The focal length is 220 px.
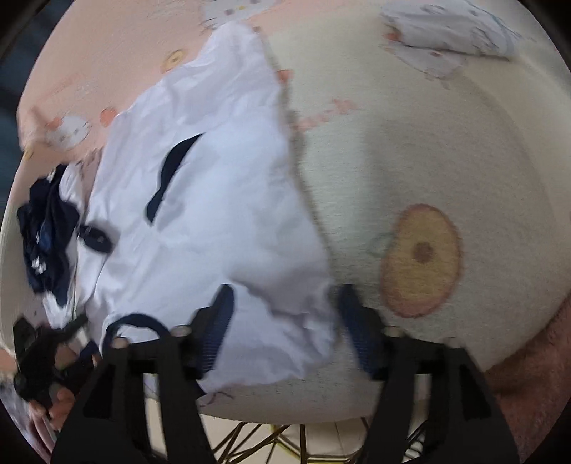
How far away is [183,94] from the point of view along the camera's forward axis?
21.1 centimetres

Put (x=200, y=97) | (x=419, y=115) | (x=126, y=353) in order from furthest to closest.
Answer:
(x=200, y=97) → (x=419, y=115) → (x=126, y=353)

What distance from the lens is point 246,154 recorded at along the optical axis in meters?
0.140

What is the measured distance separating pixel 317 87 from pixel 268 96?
4.2 centimetres

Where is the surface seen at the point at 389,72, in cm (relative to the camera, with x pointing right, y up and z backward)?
(8.4, 13.3, -12.3)

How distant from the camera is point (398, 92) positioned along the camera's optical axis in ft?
0.387

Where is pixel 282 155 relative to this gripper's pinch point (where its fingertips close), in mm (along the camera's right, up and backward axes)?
(-3, 89, -4)

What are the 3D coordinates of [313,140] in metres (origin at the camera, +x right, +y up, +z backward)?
(0.019, 0.063, -0.132)

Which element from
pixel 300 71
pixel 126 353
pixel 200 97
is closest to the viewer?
pixel 126 353

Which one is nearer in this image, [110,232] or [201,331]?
[201,331]

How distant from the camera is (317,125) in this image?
0.133 meters

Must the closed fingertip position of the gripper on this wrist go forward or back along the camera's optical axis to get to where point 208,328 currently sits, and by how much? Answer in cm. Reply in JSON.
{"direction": "back", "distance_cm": 4.9}

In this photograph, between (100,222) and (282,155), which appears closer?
(282,155)

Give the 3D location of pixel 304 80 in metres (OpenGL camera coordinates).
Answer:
(0.016, 0.131, -0.148)

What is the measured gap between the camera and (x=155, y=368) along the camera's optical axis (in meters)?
0.062

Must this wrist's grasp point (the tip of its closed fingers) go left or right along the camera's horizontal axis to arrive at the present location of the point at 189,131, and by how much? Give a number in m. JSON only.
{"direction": "left", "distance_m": 0.096}

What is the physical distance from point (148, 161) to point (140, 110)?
16.1 centimetres

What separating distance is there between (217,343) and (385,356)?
7.0 cm

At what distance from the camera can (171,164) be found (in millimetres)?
172

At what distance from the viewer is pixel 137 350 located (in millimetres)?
65

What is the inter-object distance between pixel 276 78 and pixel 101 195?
28.5 cm

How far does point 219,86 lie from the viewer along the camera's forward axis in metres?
0.184

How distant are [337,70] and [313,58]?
3.5 centimetres

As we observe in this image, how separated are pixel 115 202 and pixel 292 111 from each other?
237 millimetres

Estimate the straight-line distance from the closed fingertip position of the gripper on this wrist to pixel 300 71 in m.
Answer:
0.185

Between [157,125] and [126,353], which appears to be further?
[157,125]

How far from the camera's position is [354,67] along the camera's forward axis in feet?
0.441
